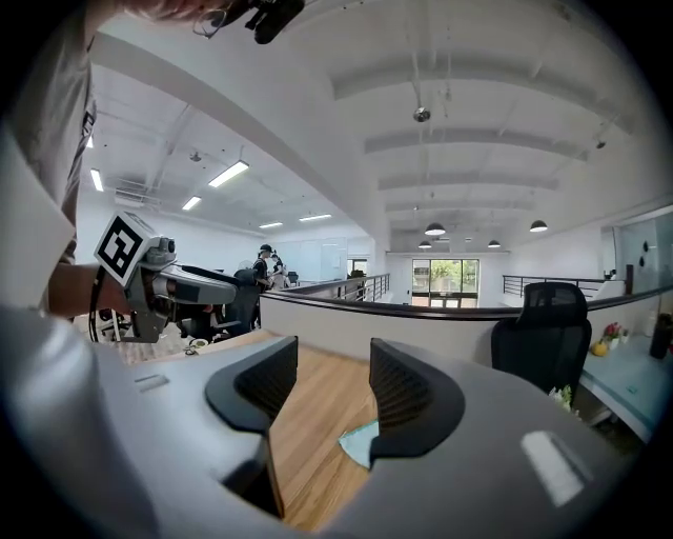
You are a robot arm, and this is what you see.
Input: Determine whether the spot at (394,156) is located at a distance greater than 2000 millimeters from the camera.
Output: yes
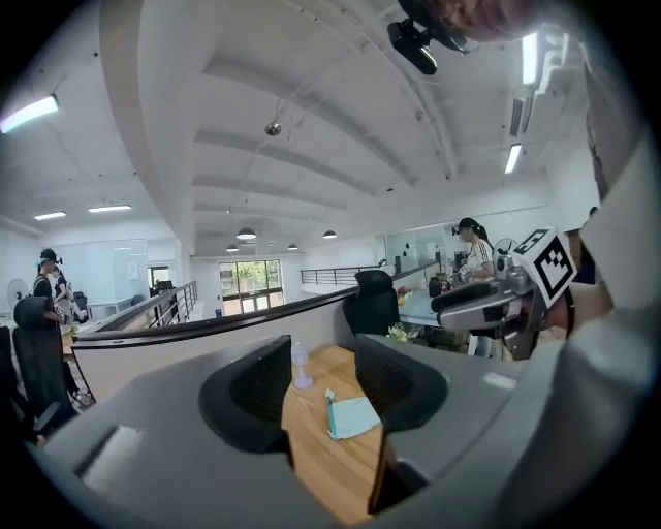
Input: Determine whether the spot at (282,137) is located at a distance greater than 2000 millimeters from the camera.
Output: yes
